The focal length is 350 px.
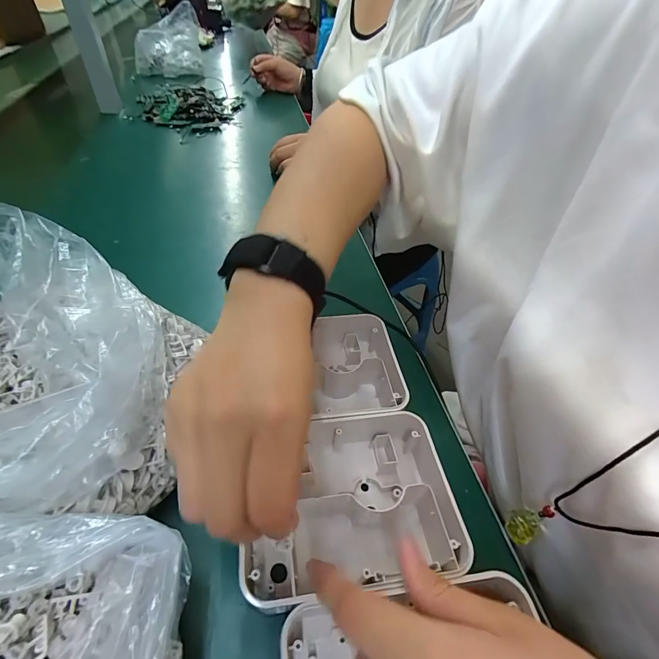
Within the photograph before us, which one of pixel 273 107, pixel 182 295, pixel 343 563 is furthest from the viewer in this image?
pixel 182 295

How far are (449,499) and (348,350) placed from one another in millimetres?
153

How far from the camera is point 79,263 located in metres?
0.281

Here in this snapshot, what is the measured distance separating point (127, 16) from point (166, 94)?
71.75 inches

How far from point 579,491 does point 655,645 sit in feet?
0.204

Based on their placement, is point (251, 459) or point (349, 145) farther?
point (349, 145)

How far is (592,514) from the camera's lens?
0.180m

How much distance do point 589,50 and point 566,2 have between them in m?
0.025

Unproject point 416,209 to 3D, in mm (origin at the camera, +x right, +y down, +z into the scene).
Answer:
(70, -100, 293)

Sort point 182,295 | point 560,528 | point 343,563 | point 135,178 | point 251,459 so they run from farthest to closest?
point 182,295
point 135,178
point 343,563
point 560,528
point 251,459

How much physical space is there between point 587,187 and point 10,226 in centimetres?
41.4

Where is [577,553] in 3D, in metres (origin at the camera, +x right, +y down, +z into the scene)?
(0.129, 0.116, 0.194)

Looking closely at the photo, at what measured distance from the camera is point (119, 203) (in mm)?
780

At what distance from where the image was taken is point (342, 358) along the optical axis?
0.340m

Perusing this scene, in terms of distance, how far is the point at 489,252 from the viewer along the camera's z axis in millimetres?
240

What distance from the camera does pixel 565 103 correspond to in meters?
0.179

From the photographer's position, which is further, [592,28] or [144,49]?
[144,49]

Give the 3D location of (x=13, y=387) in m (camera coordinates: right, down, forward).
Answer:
(-0.222, 0.040, 0.239)

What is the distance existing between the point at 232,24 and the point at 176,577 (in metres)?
1.795

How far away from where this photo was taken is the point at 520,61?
18.3 cm

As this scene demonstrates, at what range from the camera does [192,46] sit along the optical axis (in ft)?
3.067

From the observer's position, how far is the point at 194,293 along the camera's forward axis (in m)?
1.007

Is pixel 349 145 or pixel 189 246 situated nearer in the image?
pixel 349 145
